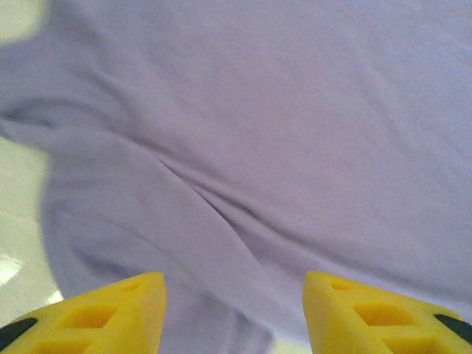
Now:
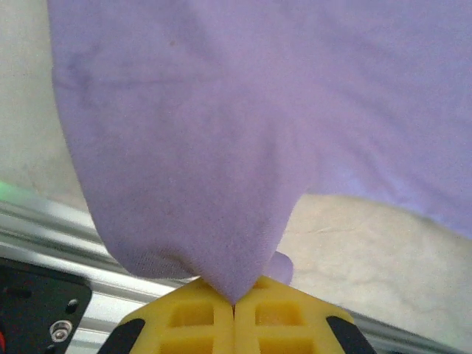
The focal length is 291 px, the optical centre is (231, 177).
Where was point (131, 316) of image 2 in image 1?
on the gripper
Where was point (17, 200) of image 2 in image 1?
out of view
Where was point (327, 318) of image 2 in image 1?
on the gripper
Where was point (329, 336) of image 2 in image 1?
on the gripper
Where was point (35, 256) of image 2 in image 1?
out of view
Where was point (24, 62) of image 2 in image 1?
out of view
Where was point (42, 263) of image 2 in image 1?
out of view
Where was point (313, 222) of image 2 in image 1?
out of view
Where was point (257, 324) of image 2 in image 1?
on the gripper
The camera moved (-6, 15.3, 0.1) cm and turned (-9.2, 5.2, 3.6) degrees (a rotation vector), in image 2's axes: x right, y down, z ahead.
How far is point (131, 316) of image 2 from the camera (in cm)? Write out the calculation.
Same point in image 1: it moves with the camera, so can't triangulate
Depth: about 6.5 cm
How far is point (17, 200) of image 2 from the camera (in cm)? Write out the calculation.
Same point in image 1: out of view, so can't triangulate
Depth: about 18.3 cm
